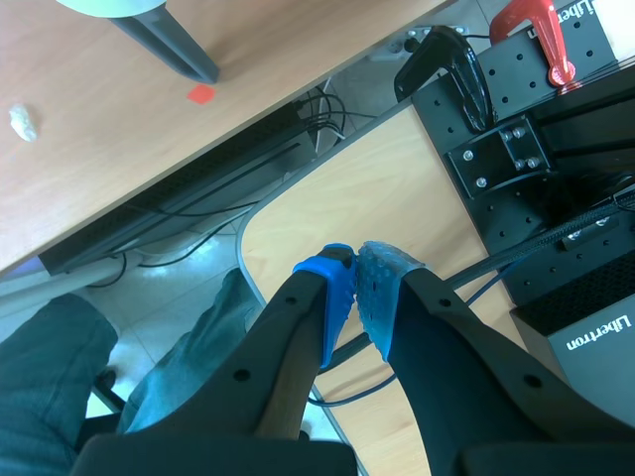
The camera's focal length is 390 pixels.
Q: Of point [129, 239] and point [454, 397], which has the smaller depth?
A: Point [454, 397].
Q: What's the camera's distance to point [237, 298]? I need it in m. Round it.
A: Approximately 1.00 metres.
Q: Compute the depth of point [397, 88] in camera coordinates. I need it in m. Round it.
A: Approximately 0.53 metres.
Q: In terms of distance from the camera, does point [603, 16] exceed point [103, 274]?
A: No.
